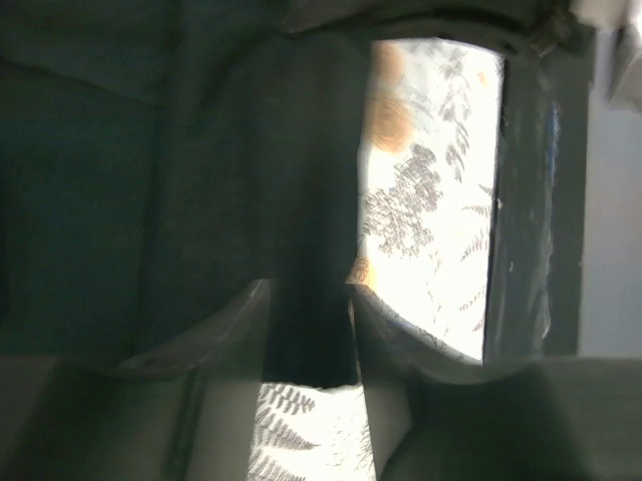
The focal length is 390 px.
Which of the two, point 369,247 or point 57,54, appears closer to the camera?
point 57,54

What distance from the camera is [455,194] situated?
285mm

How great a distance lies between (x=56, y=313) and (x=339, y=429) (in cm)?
15.7

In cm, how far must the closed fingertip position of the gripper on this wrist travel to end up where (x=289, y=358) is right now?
5.8

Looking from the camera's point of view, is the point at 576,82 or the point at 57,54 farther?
the point at 576,82

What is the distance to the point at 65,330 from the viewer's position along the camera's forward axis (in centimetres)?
15.9

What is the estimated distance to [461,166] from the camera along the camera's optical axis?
11.41 inches

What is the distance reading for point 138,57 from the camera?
0.589ft

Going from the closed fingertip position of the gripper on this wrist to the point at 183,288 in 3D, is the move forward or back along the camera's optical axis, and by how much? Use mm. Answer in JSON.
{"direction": "forward", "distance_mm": 29}

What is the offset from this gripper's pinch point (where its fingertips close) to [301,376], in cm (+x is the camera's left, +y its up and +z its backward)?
(0.4, -4.7, -4.4)

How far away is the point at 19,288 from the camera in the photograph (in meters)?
0.153

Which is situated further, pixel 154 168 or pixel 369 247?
pixel 369 247

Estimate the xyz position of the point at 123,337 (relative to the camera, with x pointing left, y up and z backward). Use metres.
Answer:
(0.081, -0.040, -0.168)

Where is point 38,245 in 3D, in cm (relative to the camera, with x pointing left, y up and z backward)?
(11.1, 0.0, -15.7)

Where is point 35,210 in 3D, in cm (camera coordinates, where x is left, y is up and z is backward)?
(11.2, 1.3, -15.7)

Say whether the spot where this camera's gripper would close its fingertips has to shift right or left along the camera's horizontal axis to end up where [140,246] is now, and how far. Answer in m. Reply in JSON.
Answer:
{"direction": "left", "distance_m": 0.075}

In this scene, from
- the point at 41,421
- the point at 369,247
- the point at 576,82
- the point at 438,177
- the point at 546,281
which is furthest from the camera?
the point at 576,82

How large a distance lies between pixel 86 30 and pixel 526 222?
1.063ft

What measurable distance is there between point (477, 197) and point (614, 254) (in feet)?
0.671

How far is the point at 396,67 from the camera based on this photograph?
26.6cm

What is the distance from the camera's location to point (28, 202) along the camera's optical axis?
0.156 meters

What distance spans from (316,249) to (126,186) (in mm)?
92

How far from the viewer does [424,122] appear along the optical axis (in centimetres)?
27.5

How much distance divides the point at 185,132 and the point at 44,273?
0.085 metres

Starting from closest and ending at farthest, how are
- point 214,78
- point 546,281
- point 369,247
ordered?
point 214,78 → point 369,247 → point 546,281

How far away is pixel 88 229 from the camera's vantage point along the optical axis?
16.6 centimetres

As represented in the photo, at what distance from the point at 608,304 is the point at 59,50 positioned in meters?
0.468
